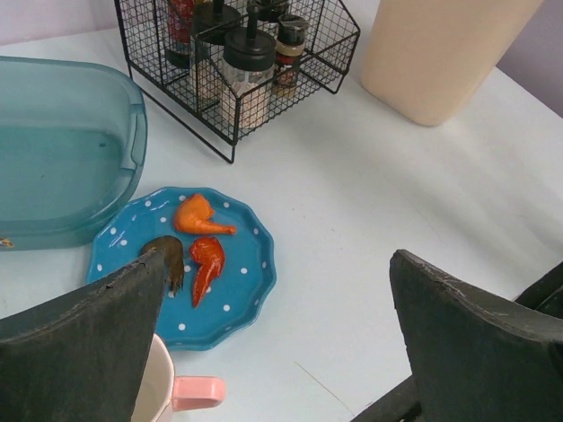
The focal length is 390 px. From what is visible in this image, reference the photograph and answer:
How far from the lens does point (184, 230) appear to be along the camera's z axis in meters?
0.440

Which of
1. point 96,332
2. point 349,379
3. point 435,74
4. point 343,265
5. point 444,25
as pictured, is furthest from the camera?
point 435,74

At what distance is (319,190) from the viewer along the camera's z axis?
1.740 ft

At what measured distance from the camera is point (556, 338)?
0.210 feet

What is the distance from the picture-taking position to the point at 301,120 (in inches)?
23.90

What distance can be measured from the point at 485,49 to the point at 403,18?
12.2 centimetres

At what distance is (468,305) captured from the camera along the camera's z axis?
89mm

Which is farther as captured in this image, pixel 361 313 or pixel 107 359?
pixel 361 313

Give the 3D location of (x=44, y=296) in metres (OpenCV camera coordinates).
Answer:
(-0.244, 0.088, 0.393)

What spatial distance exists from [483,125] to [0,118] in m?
0.747

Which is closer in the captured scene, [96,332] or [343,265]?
[96,332]

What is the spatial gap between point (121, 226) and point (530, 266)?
52.4cm

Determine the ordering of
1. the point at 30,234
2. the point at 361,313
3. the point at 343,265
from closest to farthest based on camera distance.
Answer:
the point at 30,234 < the point at 361,313 < the point at 343,265

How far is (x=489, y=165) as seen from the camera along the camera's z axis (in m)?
0.615

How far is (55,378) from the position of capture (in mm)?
76

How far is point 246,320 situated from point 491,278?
1.057 feet

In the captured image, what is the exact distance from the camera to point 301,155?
562 mm

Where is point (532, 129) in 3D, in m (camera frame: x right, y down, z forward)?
(0.453, -0.147, 0.691)

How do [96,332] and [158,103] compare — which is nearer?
[96,332]

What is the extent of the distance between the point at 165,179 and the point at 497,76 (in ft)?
2.251

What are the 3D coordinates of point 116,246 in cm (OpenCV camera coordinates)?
(-18.3, 3.9, 42.6)

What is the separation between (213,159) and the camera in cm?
53.3

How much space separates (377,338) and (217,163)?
301mm
